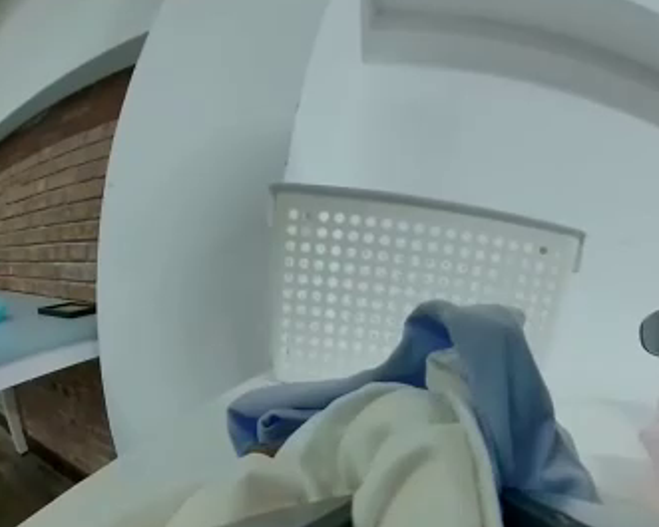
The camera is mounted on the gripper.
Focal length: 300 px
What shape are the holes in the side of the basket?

Small and round.

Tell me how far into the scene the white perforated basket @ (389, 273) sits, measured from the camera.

29.6 centimetres.

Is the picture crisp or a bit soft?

A bit soft and blurry.

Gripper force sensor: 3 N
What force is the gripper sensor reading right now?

The gripper force sensor is reading 3 N.

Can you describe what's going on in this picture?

Blue and cream-coloured fabric is bunched up in the foreground, in front of a white basket with holes in it. The surroundings are mostly plain white surfaces. Off to the left there is a brick wall and part of a light-coloured table.

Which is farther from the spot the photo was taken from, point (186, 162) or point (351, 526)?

Point (186, 162).

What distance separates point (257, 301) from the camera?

43.5 centimetres.

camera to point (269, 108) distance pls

44.4 centimetres.

